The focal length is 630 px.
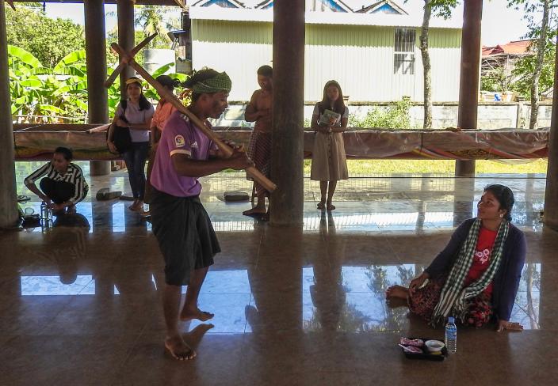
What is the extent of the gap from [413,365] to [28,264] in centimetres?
356

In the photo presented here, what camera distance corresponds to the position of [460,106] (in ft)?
36.4

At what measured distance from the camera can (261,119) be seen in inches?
289

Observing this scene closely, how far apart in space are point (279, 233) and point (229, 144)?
3.07m

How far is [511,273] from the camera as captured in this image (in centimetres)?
390

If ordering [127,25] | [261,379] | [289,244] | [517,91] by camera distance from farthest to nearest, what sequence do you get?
[517,91]
[127,25]
[289,244]
[261,379]

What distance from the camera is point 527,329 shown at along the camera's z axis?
4.00 metres

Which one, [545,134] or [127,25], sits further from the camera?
[127,25]

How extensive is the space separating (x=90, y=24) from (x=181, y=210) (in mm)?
8129

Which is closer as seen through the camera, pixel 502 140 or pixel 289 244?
pixel 289 244

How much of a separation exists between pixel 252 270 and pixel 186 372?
6.38ft

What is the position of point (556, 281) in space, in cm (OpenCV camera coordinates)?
(220, 71, 496)

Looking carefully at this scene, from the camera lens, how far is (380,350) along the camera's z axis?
145 inches

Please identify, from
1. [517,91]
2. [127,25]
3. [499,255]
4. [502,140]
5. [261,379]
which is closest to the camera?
[261,379]

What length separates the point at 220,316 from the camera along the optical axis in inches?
166

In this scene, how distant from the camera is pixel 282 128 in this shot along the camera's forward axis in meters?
6.92

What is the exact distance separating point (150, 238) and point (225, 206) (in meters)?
1.97

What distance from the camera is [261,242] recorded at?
6.24m

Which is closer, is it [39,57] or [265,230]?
[265,230]

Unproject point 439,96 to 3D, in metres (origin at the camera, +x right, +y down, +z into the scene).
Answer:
(5.55, -3.36, 21.61)

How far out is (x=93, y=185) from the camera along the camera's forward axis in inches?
388

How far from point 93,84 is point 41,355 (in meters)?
7.81

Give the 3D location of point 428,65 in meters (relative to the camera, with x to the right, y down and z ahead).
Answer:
(4.23, -3.63, 17.72)
